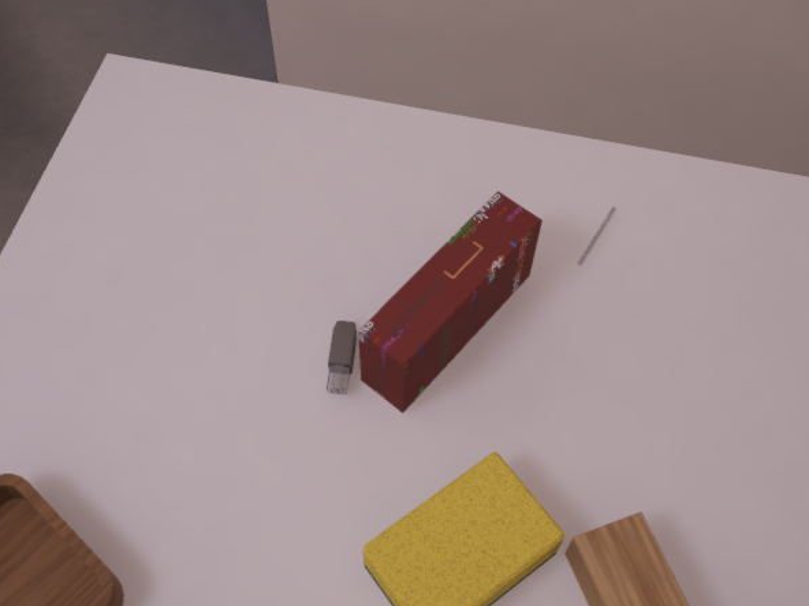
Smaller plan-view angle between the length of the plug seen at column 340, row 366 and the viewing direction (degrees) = 4
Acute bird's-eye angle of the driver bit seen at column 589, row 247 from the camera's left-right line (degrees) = 59
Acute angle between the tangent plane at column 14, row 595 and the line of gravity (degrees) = 90
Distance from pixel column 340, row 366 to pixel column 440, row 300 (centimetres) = 7.7
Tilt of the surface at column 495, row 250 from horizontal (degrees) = 0
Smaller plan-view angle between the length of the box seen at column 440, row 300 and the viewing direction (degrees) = 39
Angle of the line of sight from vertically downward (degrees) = 30
